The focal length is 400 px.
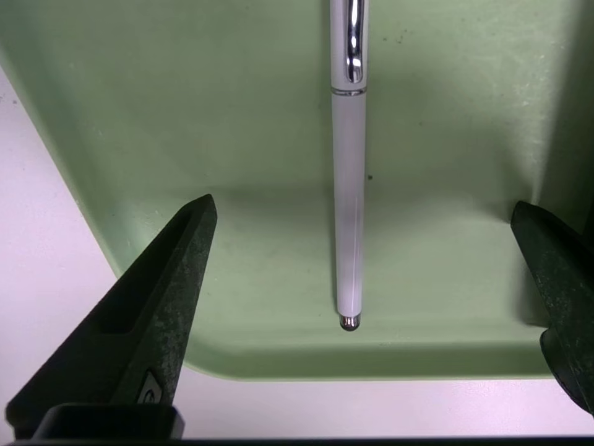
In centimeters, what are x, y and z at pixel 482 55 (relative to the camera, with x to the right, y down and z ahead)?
(4.7, -4.2, 9.7)

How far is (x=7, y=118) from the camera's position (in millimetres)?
127

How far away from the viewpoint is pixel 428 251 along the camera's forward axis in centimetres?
13.3

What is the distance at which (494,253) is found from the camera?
5.12 inches

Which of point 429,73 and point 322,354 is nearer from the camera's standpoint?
point 429,73

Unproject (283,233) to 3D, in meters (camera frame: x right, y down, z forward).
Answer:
(-0.004, 0.004, 0.136)

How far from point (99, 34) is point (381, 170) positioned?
83 mm

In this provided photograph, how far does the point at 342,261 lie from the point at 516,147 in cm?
6.4

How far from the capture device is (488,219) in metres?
0.12

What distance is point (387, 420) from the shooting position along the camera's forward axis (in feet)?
0.65

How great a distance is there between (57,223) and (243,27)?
0.325ft

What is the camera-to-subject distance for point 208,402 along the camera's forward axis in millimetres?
206

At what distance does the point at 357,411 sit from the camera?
0.648 ft

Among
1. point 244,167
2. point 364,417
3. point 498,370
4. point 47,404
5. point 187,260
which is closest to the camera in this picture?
point 47,404

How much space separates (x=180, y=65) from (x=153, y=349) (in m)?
0.07

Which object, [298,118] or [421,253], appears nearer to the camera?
[298,118]

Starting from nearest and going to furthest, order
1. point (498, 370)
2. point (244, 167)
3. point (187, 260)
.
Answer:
point (187, 260)
point (244, 167)
point (498, 370)

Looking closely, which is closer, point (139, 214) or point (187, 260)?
point (187, 260)

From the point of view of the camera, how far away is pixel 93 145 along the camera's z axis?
0.413 ft

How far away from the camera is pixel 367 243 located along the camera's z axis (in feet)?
0.44

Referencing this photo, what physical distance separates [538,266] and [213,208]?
0.311 ft

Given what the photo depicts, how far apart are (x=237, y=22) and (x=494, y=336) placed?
0.471ft

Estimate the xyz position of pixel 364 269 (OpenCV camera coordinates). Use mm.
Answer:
(24, 16, 141)
